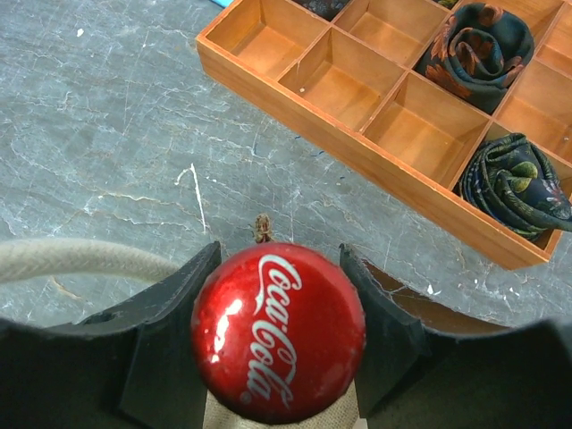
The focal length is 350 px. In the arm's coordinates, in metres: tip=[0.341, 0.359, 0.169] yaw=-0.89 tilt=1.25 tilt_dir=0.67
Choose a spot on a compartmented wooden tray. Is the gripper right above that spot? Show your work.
Compartmented wooden tray: at (338, 80)
Spot straight below the gripper: (275, 299)
Offset right in the picture ≈ 0.061 m
Offset up in the picture ≈ 0.217 m
Picture right, in the arm's axes = (cos(yaw), sin(yaw)) = (cos(-0.89), sin(-0.89)) = (0.629, -0.777)
Picture up, in the arm's axes = (-sin(yaw), cos(yaw)) = (0.777, 0.629)
Move = offset right × picture right + offset up × picture up = 0.061 × (0.629, -0.777) + 0.217 × (0.777, 0.629) = (0.207, 0.089) m
Target = tip + move = (0.341, 0.359) + (0.207, 0.089) = (0.548, 0.448) m
Distance to move = √(0.207² + 0.089²) = 0.225 m
Lined up (within 0.02 m)? 0.225 ≥ 0.02, so no
